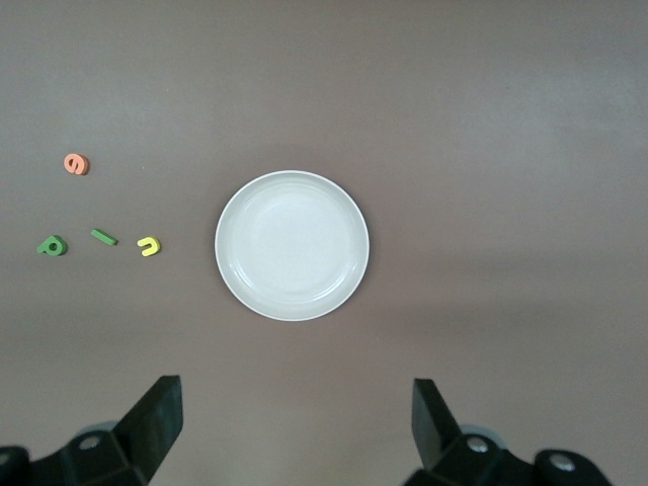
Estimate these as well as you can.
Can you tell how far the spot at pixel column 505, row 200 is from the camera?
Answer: Looks like 52.3 cm.
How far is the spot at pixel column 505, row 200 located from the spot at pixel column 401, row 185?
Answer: The distance is about 14.3 cm.
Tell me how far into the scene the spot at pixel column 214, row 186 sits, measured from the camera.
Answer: Looks like 51.4 cm.
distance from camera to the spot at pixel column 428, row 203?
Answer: The spot at pixel column 428, row 203 sits about 52.2 cm away.
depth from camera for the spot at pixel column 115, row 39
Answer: Its depth is about 48.0 cm.
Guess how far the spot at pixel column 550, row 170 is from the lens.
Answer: Looks like 51.8 cm.
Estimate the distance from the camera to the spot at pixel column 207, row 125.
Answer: Somewhere near 49.9 cm.
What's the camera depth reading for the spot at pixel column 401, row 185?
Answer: About 51.7 cm.
